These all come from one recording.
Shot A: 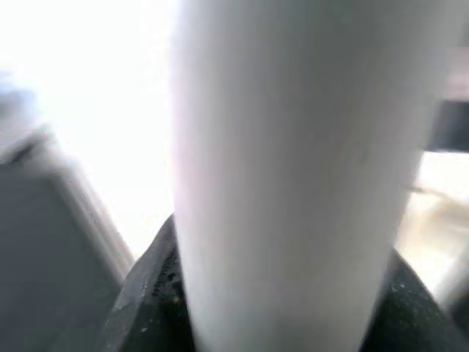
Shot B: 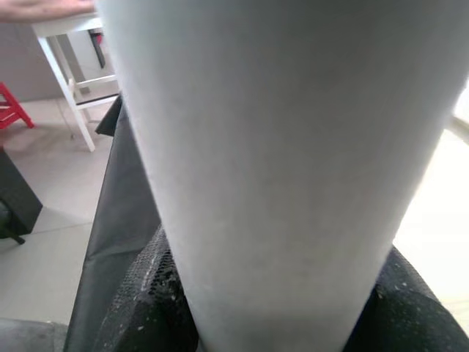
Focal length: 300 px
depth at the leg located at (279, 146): 0.047 m
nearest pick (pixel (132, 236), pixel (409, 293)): pixel (409, 293)
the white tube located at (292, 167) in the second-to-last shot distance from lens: 0.054 m
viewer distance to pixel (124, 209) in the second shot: 0.258 m
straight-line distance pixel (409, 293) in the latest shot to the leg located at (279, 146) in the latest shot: 0.042 m
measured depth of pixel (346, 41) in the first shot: 0.049 m
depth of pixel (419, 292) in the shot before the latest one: 0.065 m
